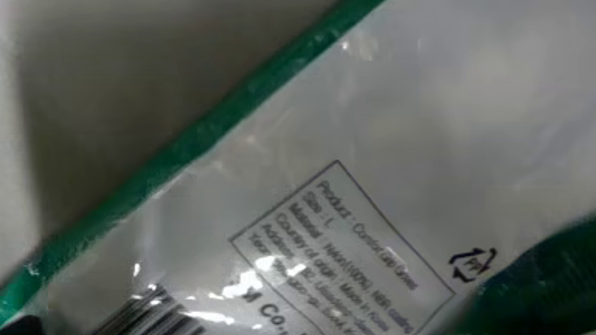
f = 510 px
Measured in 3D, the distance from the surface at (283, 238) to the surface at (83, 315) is 4 centimeters.
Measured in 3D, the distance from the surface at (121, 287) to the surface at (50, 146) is 3 centimeters.
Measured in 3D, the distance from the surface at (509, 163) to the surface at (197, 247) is 5 centimeters.
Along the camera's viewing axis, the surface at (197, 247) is 8 centimeters out.
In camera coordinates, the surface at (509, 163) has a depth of 8 centimeters.
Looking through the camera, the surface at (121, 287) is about 8 centimeters away.
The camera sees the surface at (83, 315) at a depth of 9 centimeters.
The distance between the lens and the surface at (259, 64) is 7 centimeters.
